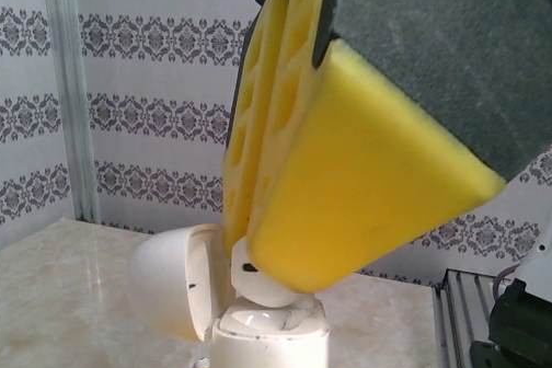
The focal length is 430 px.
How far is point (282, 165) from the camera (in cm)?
6.6
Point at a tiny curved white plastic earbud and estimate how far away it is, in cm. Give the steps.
Pixel: (256, 279)
Opposite edges: (231, 257), (282, 306)
Span in the image = sqrt((282 - 231)^2 + (306 - 257)^2) = 71 px
Real span ≈ 1.4 cm
Depth = focal length * real span / span in the image = 430 * 1.4 / 71 = 8.5 cm
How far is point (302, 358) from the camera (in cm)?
7.3
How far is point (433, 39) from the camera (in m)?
0.06
